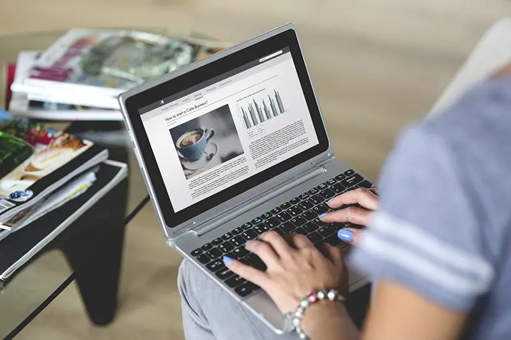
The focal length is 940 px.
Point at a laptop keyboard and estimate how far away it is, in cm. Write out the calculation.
Location: (283, 225)
Opposite edges: (209, 270), (367, 180)
Size in the image = sqrt((367 - 209)^2 + (270 - 180)^2) = 182 px
Actual size ≈ 20.6 cm
Distance from the camera = focal length * actual size / size in the image = 940 * 20.6 / 182 = 106.4 cm
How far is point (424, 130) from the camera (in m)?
0.732
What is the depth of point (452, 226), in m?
0.733
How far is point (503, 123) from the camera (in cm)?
72.2
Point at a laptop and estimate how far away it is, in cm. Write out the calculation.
Location: (239, 159)
Opposite edges: (219, 51), (278, 332)
Size in the image = sqrt((278 - 219)^2 + (332 - 51)^2) = 287 px
Actual size ≈ 33.0 cm
Distance from the camera = focal length * actual size / size in the image = 940 * 33.0 / 287 = 108.1 cm
